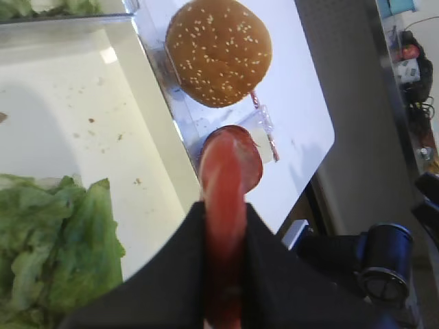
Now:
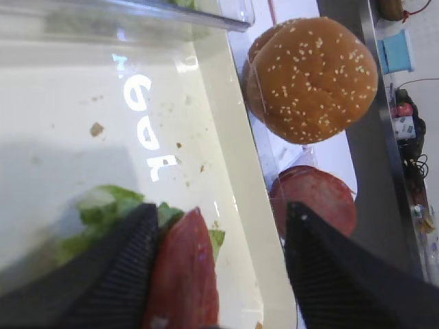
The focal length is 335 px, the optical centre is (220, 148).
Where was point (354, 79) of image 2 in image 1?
[245, 48]
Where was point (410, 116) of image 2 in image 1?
[414, 58]
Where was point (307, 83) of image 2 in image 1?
[205, 56]
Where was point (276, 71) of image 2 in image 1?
[180, 47]
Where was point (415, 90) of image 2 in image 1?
[422, 29]
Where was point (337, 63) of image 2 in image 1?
[227, 35]
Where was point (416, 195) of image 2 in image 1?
[423, 137]
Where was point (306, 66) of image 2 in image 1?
[202, 41]
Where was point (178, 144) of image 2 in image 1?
[91, 120]
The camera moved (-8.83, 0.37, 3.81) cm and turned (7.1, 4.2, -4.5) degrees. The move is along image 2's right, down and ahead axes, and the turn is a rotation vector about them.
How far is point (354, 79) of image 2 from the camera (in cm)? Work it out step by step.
Match in image 1: (245, 48)
Lens distortion: small
With the camera's turn undone = (245, 48) rotated by (-7.1, -4.2, 4.5) degrees = (226, 93)
Parallax in x = 226 − 354 = -128 px
Pixels from centre = 226 − 220 = 6 px
Depth = (focal length × move right − pixels from centre × move ahead) / parallax = (335 × (-8.83) − 6 × 3.81) / (-128) = (-2958.05 − 22.86) / (-128) = -2980.91 / (-128) = 23.3 cm
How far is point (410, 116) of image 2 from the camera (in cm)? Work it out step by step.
Match in image 1: (414, 58)
Lens distortion: small
With the camera's turn undone = (414, 58) rotated by (-7.1, -4.2, 4.5) degrees = (383, 117)
Parallax in x = 383 − 410 = -27 px
Pixels from centre = 383 − 220 = 163 px
Depth = (focal length × move right − pixels from centre × move ahead) / parallax = (335 × (-8.83) − 163 × 3.81) / (-27) = (-2958.05 − 621.03) / (-27) = -3579.08 / (-27) = 132.6 cm
